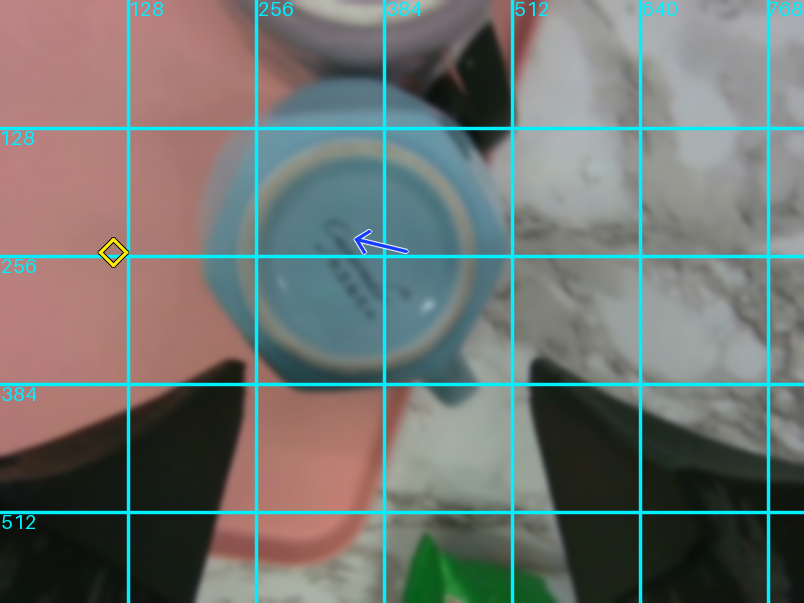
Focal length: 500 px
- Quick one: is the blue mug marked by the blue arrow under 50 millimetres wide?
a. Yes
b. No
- b
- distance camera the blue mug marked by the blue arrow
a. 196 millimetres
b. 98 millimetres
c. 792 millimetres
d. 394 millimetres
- b
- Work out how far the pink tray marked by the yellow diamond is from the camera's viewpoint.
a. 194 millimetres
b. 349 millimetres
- a
